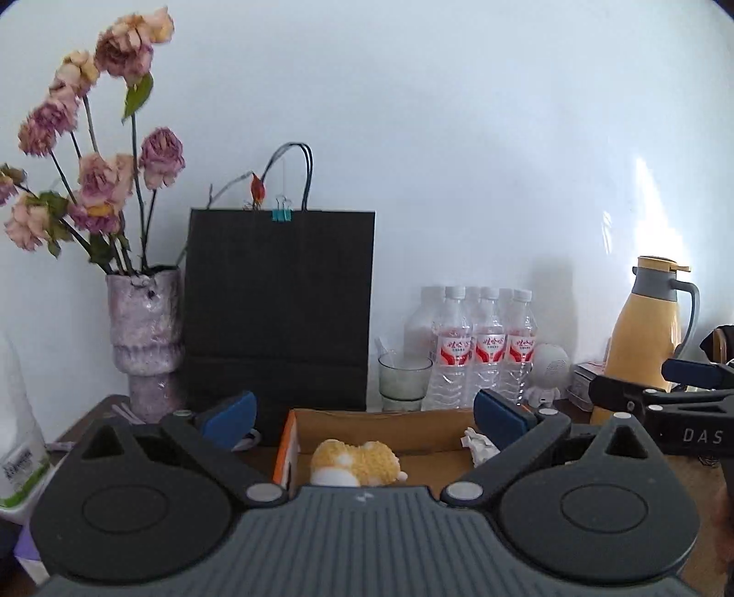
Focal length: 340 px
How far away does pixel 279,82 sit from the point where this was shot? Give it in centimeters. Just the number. 46.4
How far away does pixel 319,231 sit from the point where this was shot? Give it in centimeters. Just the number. 42.2
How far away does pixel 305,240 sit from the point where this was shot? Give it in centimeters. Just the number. 42.4
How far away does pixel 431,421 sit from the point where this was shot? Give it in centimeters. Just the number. 44.6
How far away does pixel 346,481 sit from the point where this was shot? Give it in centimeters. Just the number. 32.7
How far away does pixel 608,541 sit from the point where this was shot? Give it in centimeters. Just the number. 3.7
